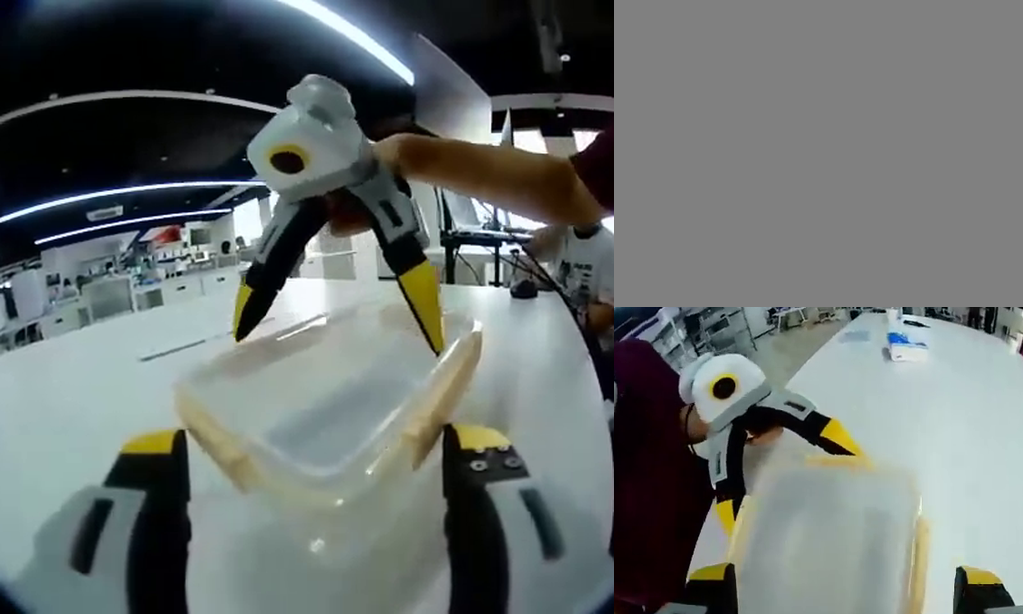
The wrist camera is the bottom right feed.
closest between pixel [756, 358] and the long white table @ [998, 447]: long white table @ [998, 447]
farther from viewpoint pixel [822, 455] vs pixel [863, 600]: pixel [822, 455]
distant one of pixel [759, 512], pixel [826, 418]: pixel [759, 512]
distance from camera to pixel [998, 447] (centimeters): 21.4
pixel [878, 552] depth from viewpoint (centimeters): 17.5
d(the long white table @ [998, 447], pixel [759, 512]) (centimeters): 39.2
